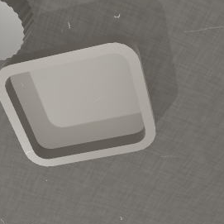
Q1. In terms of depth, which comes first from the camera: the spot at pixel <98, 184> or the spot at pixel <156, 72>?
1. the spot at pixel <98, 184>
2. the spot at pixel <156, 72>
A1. 2. the spot at pixel <156, 72>

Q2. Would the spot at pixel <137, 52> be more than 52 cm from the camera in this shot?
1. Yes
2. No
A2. 2. No

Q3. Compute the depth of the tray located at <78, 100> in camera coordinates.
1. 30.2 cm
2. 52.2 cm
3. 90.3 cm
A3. 1. 30.2 cm

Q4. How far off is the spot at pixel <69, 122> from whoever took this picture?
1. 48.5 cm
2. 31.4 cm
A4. 2. 31.4 cm

